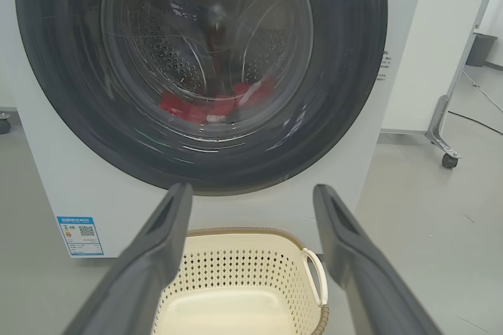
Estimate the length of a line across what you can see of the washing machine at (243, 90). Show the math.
Actual size ≈ 55.8 cm
Edges: (12, 90), (389, 90)
Size in pixels = 389 − 12 = 377 px
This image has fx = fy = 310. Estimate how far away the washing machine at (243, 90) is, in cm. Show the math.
Depth = focal length × actual size / size in pixels = 310 × 55.8 / 377 = 45.9 cm
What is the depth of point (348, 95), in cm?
43.1
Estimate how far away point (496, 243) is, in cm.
76.1
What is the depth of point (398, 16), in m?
0.414
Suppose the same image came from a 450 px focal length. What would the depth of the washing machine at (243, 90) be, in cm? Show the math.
Depth = focal length × actual size / size in pixels = 450 × 55.8 / 377 = 66.6 cm
